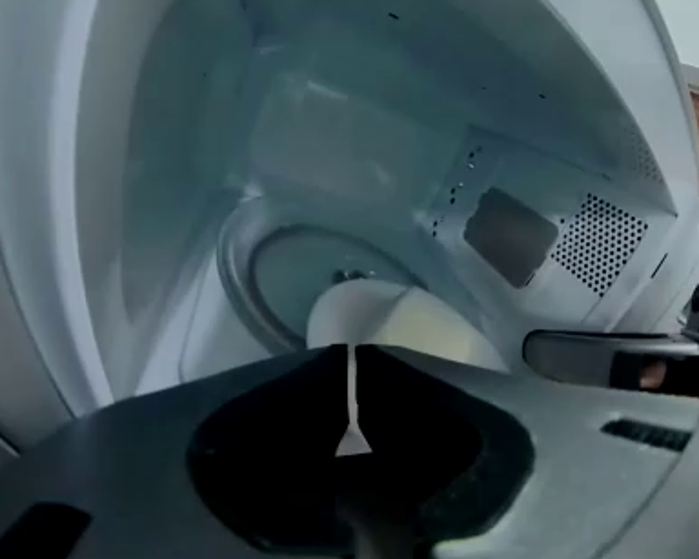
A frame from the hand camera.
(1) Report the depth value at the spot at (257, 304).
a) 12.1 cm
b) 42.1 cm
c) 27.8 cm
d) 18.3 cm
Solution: d) 18.3 cm
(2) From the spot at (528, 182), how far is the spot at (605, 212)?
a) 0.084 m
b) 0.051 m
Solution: a) 0.084 m
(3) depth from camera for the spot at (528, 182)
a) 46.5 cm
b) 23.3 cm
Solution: b) 23.3 cm
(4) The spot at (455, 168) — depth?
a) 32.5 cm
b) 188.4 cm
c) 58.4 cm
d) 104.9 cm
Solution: a) 32.5 cm
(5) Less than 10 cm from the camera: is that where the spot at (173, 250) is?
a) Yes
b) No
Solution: b) No
